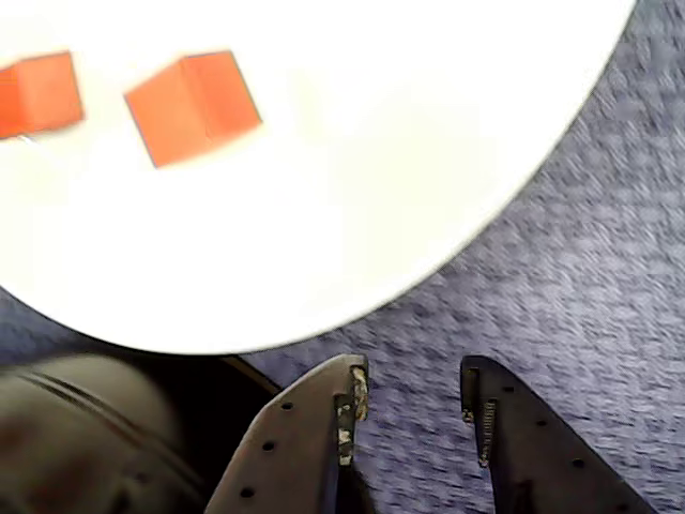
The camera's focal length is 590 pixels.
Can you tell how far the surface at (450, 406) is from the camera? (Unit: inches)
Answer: 6.3 inches
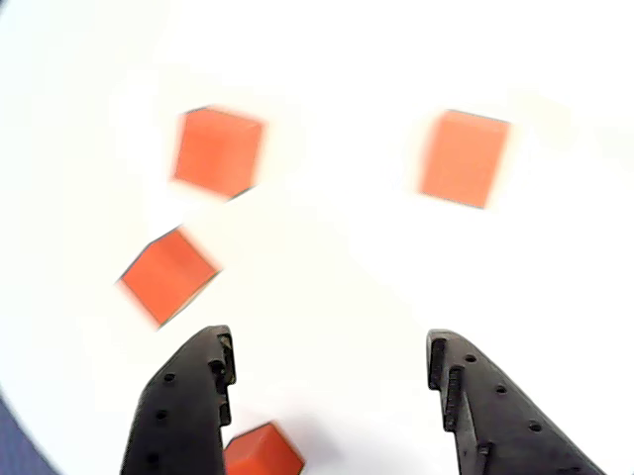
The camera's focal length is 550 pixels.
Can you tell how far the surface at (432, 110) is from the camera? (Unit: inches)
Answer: 6.7 inches
